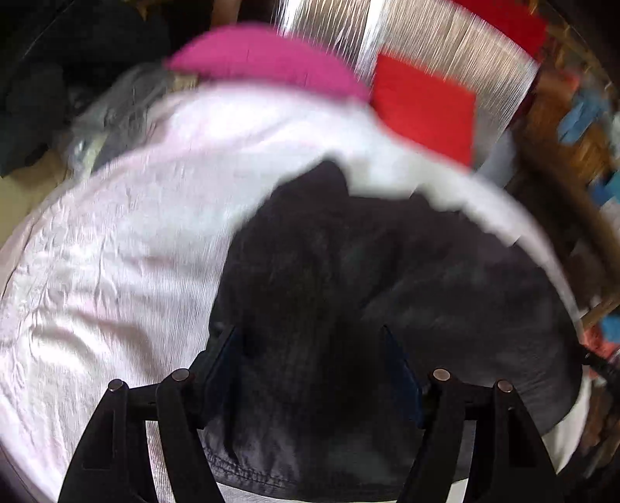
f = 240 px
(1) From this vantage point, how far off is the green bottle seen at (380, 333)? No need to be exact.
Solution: There isn't a green bottle in this view.
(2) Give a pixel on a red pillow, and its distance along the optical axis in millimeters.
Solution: (423, 107), 548 millimeters
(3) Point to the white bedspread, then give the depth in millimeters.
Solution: (116, 252), 186 millimeters
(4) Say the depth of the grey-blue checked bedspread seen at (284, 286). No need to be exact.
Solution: This photo doesn't show any grey-blue checked bedspread.
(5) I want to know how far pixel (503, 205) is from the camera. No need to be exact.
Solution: 489 millimeters
